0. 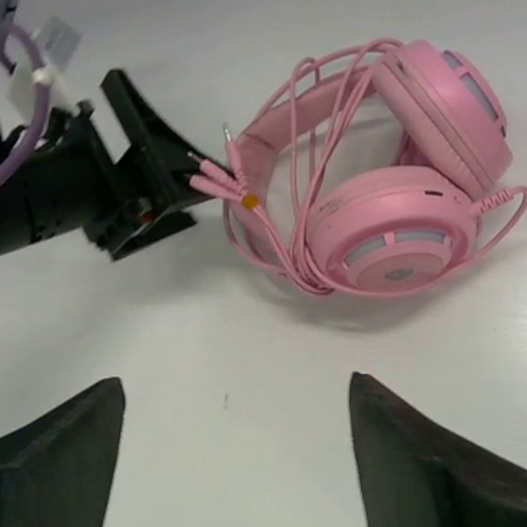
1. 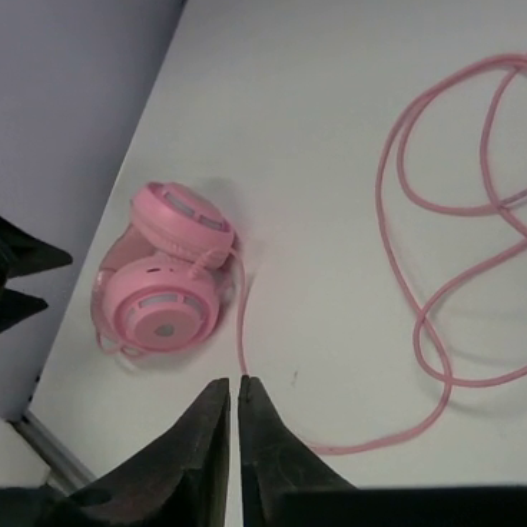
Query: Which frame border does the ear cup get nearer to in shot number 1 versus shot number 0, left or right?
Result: Left.
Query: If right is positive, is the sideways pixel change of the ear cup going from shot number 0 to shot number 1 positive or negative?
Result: Negative.
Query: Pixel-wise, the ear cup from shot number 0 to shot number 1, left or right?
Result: Left.
